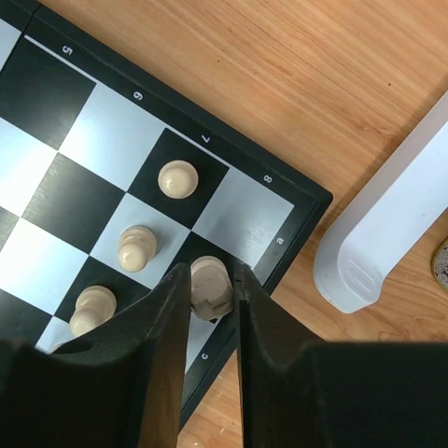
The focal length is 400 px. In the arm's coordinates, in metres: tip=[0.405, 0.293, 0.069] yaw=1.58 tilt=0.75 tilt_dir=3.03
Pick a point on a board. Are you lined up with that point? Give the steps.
Board: at (10, 133)
Where the gripper would land, going straight down: (212, 273)
Offset right in the image ~ -0.079 m
Offset up in the image ~ 0.054 m
Image right, in the arm's axes = (cos(yaw), sin(yaw)) = (cos(1.58), sin(1.58)) = (-0.009, 1.000)
Image up, in the arm's axes = (-sin(yaw), cos(yaw)) = (-1.000, -0.009)
Move = offset right * image right + offset up * image up = -0.079 * (-0.009, 1.000) + 0.054 * (-1.000, -0.009) = (-0.053, -0.079) m
New position = tip + move = (0.405, 0.293) + (-0.053, -0.079) = (0.352, 0.214) m
Length of the move = sqrt((-0.053)**2 + (-0.079)**2) = 0.095 m
Lined up (within 0.02 m)? 0.095 >= 0.02, so no
